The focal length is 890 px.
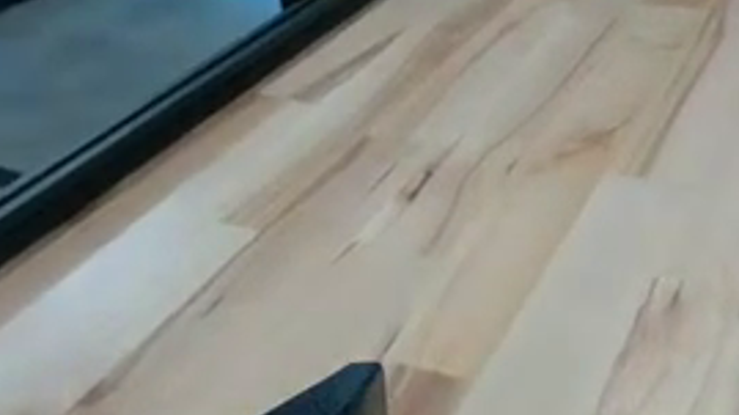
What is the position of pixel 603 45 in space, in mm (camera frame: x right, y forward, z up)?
(141, 525, 98)

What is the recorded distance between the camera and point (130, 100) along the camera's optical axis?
8.486 ft

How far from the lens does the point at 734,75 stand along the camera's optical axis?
1.546ft

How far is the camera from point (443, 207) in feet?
1.323

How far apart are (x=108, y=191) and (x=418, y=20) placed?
23.8 centimetres

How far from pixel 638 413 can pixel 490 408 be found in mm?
49

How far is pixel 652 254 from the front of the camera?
349mm

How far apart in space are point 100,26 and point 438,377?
300.2 centimetres

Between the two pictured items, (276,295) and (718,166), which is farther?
(718,166)

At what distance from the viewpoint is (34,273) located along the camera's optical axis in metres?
0.406

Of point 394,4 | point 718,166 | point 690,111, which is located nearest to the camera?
point 718,166

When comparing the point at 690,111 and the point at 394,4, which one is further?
the point at 394,4

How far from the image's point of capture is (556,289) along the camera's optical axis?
34.1 centimetres

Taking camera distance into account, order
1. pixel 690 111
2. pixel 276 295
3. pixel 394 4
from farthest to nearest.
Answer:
pixel 394 4
pixel 690 111
pixel 276 295

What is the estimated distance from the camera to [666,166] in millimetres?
405

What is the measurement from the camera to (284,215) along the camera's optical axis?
0.416m

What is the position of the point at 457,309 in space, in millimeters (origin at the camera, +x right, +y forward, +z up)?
(35, 341, -39)

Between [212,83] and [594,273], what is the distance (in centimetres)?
26.7

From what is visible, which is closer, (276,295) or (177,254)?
(276,295)

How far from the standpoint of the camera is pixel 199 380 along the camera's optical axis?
0.330m

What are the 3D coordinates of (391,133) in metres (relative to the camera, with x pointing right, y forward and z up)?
(0.013, 0.470, 0.038)

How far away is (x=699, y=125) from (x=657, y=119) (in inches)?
0.85

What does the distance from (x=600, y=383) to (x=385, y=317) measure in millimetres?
88
